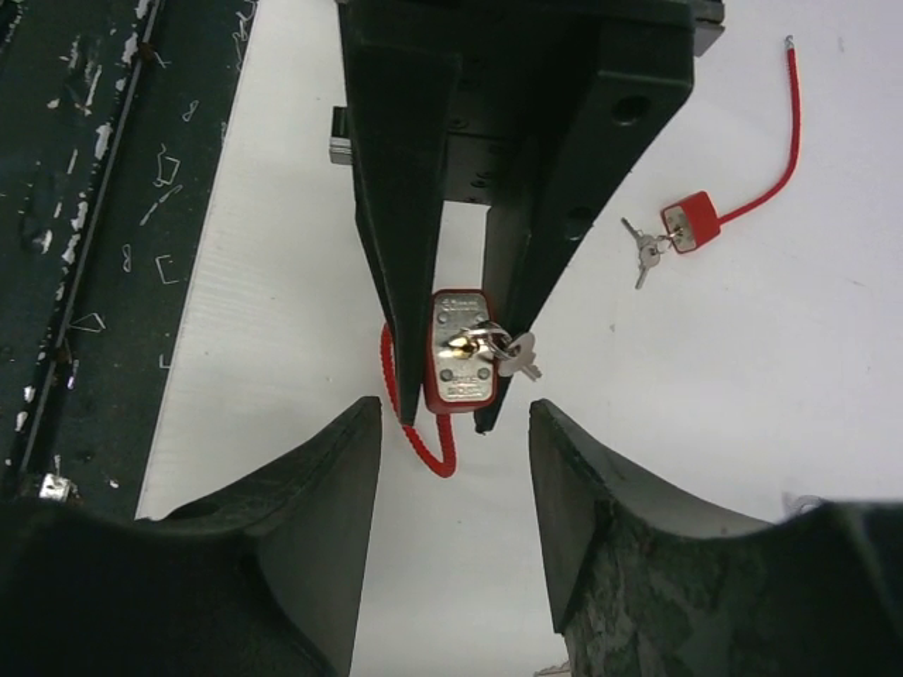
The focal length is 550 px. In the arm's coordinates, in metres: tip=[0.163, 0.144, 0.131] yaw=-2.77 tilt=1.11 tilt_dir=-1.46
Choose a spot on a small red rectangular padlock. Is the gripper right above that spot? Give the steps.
Small red rectangular padlock: at (459, 380)
Going straight down, the gripper lands at: (452, 414)
Gap right in the image ≈ 0.001 m
Gap up in the image ≈ 0.009 m
Image right, in the arm's axes = (cos(yaw), sin(yaw)) = (cos(-2.77), sin(-2.77)) = (-0.932, -0.363)
Image up, in the arm's axes = (-sin(yaw), cos(yaw)) = (0.363, -0.932)
Move = gap right × image right + gap up × image up = 0.001 × (-0.932, -0.363) + 0.009 × (0.363, -0.932) = (0.002, -0.009) m
Goal = tip + move = (0.163, 0.144) + (0.002, -0.009) = (0.165, 0.135) m
Length of the move = √(0.002² + (-0.009)²) = 0.009 m
Lined up (within 0.02 m)? 0.009 < 0.02, so yes
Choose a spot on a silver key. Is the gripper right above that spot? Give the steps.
Silver key: at (518, 351)
Going straight down, the gripper lands at: (452, 414)
Gap right in the image ≈ 0.018 m
Gap up in the image ≈ 0.018 m
Image right, in the arm's axes = (cos(yaw), sin(yaw)) = (cos(-2.77), sin(-2.77)) = (-0.932, -0.363)
Image up, in the arm's axes = (-sin(yaw), cos(yaw)) = (0.363, -0.932)
Move = gap right × image right + gap up × image up = 0.018 × (-0.932, -0.363) + 0.018 × (0.363, -0.932) = (-0.010, -0.023) m
Goal = tip + move = (0.163, 0.144) + (-0.010, -0.023) = (0.153, 0.121) m
Length of the move = √((-0.010)² + (-0.023)²) = 0.025 m
Lined up (within 0.02 m)? 0.025 ≥ 0.02, so no
